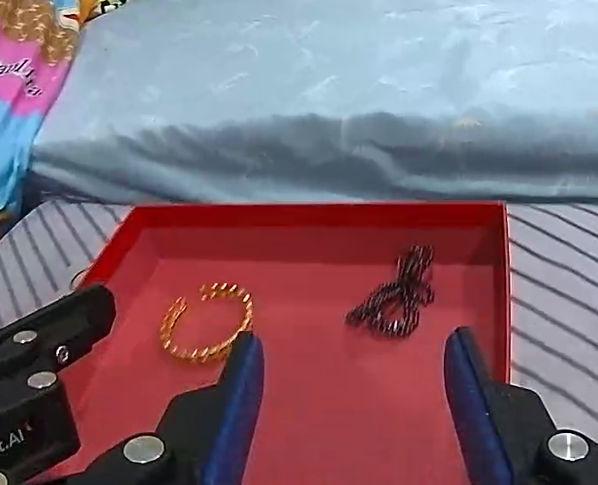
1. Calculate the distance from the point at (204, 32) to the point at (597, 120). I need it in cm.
49.2
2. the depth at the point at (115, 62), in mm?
640
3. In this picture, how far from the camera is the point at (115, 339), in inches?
13.0
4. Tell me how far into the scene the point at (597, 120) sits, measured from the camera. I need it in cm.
35.6
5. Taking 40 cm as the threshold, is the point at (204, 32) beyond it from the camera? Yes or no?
Yes.
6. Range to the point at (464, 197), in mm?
419
